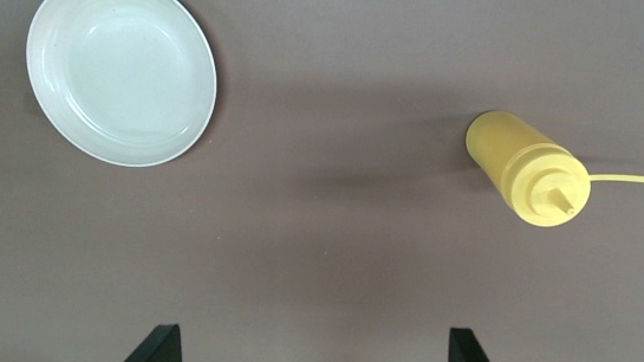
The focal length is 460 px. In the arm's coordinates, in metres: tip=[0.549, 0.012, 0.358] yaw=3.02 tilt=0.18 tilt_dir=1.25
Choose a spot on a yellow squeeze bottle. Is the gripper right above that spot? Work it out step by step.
Yellow squeeze bottle: at (541, 181)
Spot straight below the gripper: (347, 131)
Offset right in the picture: about 0.151 m
Offset up in the picture: about -0.003 m
Picture right, in the arm's axes = (cos(yaw), sin(yaw)) = (cos(3.02), sin(3.02)) = (-0.993, 0.121)
Picture up, in the arm's axes = (-sin(yaw), cos(yaw)) = (-0.121, -0.993)
Move = offset right * picture right + offset up * picture up = 0.151 * (-0.993, 0.121) + (-0.003) * (-0.121, -0.993) = (-0.150, 0.021) m
New position = tip + move = (0.549, 0.012) + (-0.150, 0.021) = (0.399, 0.033) m
Length of the move = sqrt((-0.150)^2 + 0.021^2) = 0.151 m
Lined up (within 0.02 m)? 0.151 >= 0.02, so no
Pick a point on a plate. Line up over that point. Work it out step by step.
Plate: at (118, 58)
Spot straight below the gripper: (347, 131)
Offset right in the picture: about -0.244 m
Offset up in the picture: about 0.082 m
Picture right, in the arm's axes = (cos(yaw), sin(yaw)) = (cos(3.02), sin(3.02)) = (-0.993, 0.121)
Picture up, in the arm's axes = (-sin(yaw), cos(yaw)) = (-0.121, -0.993)
Move = offset right * picture right + offset up * picture up = -0.244 * (-0.993, 0.121) + 0.082 * (-0.121, -0.993) = (0.232, -0.111) m
New position = tip + move = (0.549, 0.012) + (0.232, -0.111) = (0.781, -0.099) m
Length of the move = sqrt(0.232^2 + (-0.111)^2) = 0.257 m
Lined up before the move (within 0.02 m)? 0.257 >= 0.02, so no
